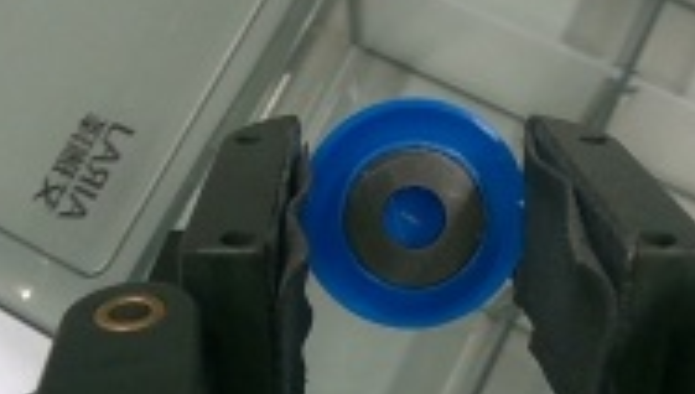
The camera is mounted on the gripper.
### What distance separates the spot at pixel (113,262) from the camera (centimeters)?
18.7

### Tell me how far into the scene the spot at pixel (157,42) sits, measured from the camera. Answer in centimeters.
21.0

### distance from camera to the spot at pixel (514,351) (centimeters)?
19.2

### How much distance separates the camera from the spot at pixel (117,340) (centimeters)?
6.9

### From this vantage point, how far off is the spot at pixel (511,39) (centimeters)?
17.5

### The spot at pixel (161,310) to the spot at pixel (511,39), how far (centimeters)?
12.3

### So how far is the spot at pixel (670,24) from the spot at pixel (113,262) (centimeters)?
15.4

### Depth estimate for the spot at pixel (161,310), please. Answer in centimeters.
7.3

